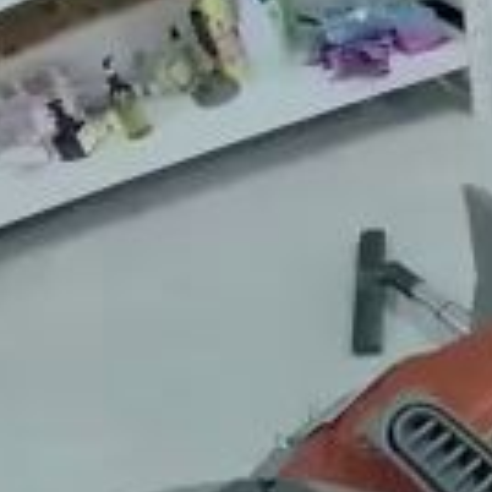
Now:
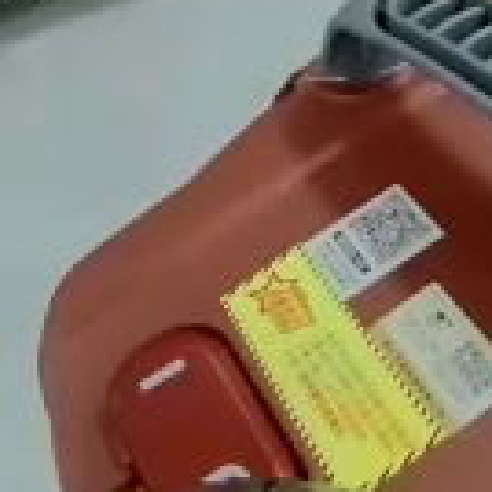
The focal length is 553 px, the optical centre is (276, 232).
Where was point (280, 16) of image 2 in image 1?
[292, 223]
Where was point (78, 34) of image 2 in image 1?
[111, 243]
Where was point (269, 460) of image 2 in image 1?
out of view
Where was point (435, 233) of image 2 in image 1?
out of view
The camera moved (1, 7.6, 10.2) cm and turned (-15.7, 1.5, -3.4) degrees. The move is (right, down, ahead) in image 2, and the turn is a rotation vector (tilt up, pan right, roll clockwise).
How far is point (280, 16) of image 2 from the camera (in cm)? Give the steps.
Same point in image 1: (292, 223)
Lens distortion: too large to triangulate
Depth by eye ≈ 91.7 cm
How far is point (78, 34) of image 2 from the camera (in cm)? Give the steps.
Same point in image 1: (111, 243)
Lens distortion: too large to triangulate
Depth by eye ≈ 103.3 cm
